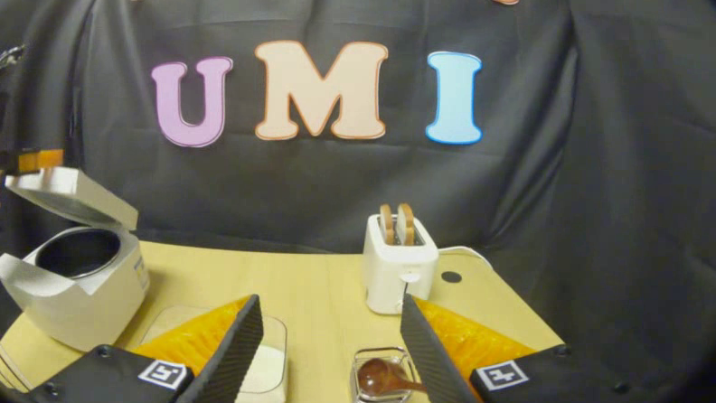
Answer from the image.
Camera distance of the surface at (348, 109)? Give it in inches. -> 28.1in.
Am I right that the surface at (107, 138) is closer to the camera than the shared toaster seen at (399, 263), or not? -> No.
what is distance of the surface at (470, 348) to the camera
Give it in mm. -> 93mm.
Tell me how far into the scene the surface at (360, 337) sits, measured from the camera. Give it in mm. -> 463mm.
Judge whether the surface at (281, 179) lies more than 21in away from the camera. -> Yes.
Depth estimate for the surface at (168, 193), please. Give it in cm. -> 74.7cm.
